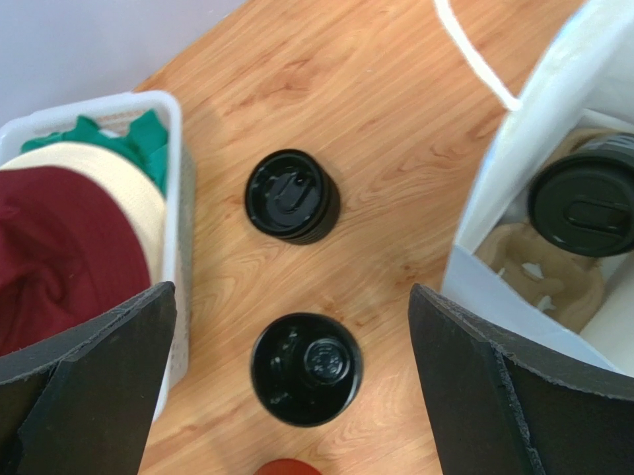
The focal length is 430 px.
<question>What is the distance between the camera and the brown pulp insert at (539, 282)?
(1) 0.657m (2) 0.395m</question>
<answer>(2) 0.395m</answer>
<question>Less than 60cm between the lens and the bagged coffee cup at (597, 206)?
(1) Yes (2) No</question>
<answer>(1) Yes</answer>
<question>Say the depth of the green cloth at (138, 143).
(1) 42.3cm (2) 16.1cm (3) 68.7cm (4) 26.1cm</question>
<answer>(1) 42.3cm</answer>
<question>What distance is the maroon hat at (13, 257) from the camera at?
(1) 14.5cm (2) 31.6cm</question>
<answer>(2) 31.6cm</answer>
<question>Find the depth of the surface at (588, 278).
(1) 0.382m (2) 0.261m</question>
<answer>(1) 0.382m</answer>
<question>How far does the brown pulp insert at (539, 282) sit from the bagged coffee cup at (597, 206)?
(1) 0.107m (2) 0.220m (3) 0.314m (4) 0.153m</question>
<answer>(1) 0.107m</answer>
